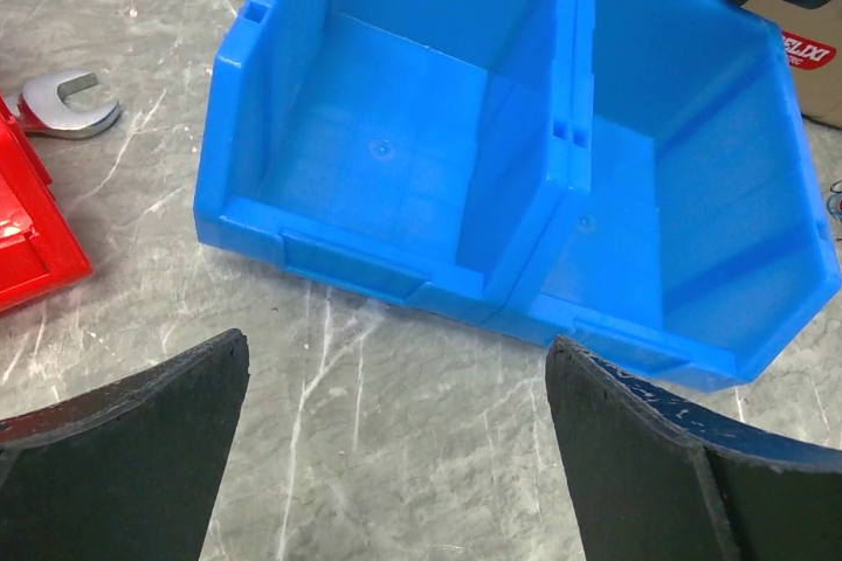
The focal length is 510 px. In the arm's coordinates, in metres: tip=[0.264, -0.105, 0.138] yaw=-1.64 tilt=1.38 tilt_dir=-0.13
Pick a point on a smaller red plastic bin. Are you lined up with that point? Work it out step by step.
Smaller red plastic bin: pixel (4, 256)
Where the gripper would land if lowered straight down: (331, 427)
Offset right in the picture ~ -0.146 m
Offset up in the picture ~ 0.049 m
Picture right, in the arm's axes = (cos(yaw), sin(yaw)) = (cos(-1.64), sin(-1.64)) = (-0.069, -0.998)
Picture up, in the arm's axes = (-sin(yaw), cos(yaw)) = (0.998, -0.069)
Move = offset right * picture right + offset up * picture up = -0.146 * (-0.069, -0.998) + 0.049 * (0.998, -0.069) = (0.059, 0.142) m
New position = tip + move = (0.264, -0.105) + (0.059, 0.142) = (0.323, 0.037) m
Length of the move = sqrt(0.059**2 + 0.142**2) = 0.154 m
Lined up (within 0.02 m)? 0.154 >= 0.02, so no
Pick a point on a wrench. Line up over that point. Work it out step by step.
Wrench: pixel (45, 116)
Where the gripper would land if lowered straight down: (331, 427)
Offset right in the picture ~ -0.173 m
Offset up in the picture ~ 0.150 m
Picture right, in the arm's axes = (cos(yaw), sin(yaw)) = (cos(-1.64), sin(-1.64)) = (-0.069, -0.998)
Picture up, in the arm's axes = (-sin(yaw), cos(yaw)) = (0.998, -0.069)
Move = offset right * picture right + offset up * picture up = -0.173 * (-0.069, -0.998) + 0.150 * (0.998, -0.069) = (0.162, 0.162) m
New position = tip + move = (0.264, -0.105) + (0.162, 0.162) = (0.426, 0.057) m
Length of the move = sqrt(0.162**2 + 0.162**2) = 0.229 m
Lined up before moving (within 0.02 m)? 0.229 >= 0.02, so no
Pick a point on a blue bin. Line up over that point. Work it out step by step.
Blue bin: pixel (395, 154)
Where the gripper would land if lowered straight down: (331, 427)
Offset right in the picture ~ 0.025 m
Offset up in the picture ~ 0.177 m
Picture right, in the arm's axes = (cos(yaw), sin(yaw)) = (cos(-1.64), sin(-1.64)) = (-0.069, -0.998)
Picture up, in the arm's axes = (-sin(yaw), cos(yaw)) = (0.998, -0.069)
Move = offset right * picture right + offset up * picture up = 0.025 * (-0.069, -0.998) + 0.177 * (0.998, -0.069) = (0.175, -0.037) m
New position = tip + move = (0.264, -0.105) + (0.175, -0.037) = (0.439, -0.142) m
Length of the move = sqrt(0.175**2 + (-0.037)**2) = 0.179 m
Lined up before moving (within 0.02 m)? 0.179 >= 0.02, so no
